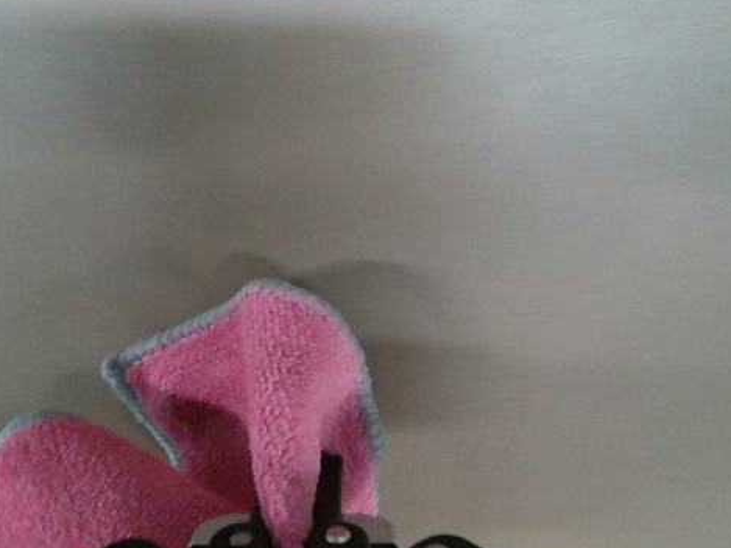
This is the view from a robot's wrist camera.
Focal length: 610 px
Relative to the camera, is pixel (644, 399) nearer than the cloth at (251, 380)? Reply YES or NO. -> NO
